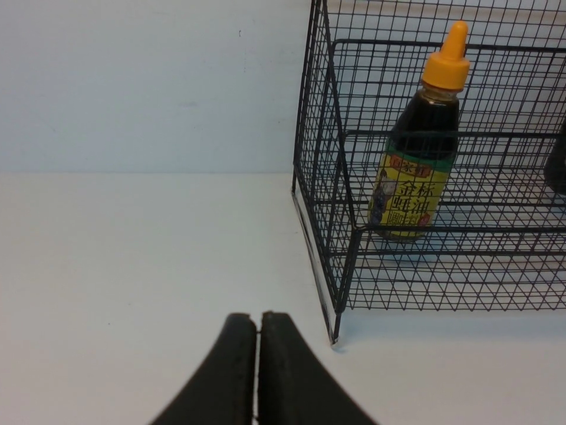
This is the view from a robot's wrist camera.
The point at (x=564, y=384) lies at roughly 422 millimetres from the camera.
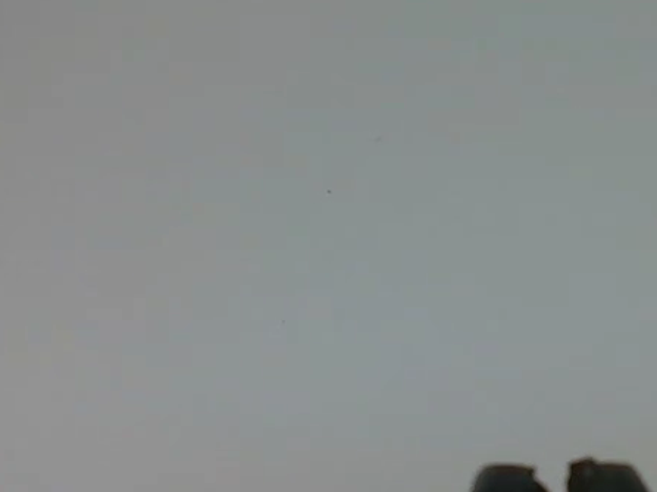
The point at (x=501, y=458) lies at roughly 303 millimetres from the camera.
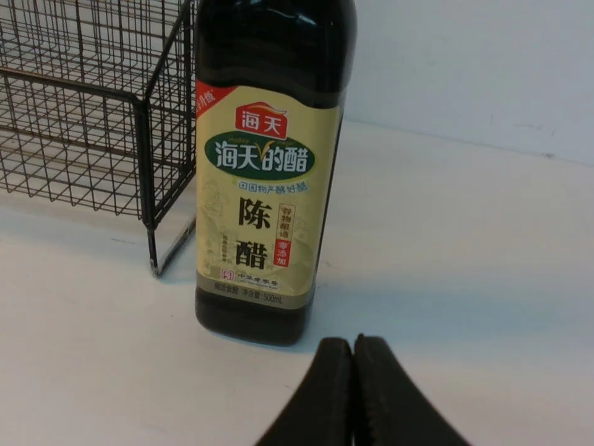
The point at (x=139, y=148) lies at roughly 324 millimetres from the camera.
